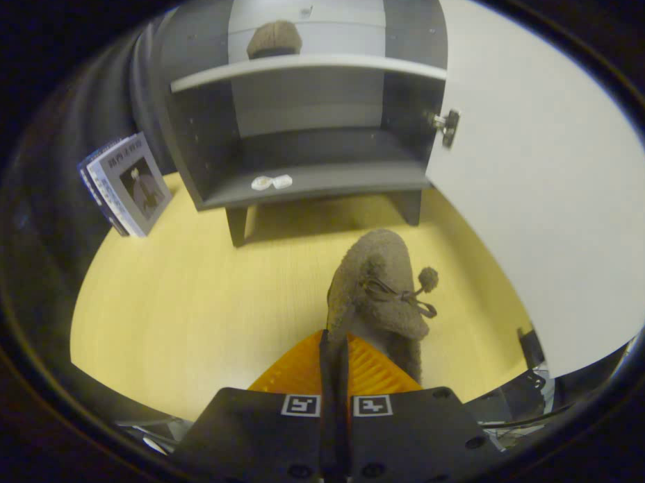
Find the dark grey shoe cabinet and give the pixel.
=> [304, 129]
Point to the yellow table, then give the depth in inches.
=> [185, 316], 11.6 inches
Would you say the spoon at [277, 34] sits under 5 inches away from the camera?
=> No spoon in this image
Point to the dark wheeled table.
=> Not in frame
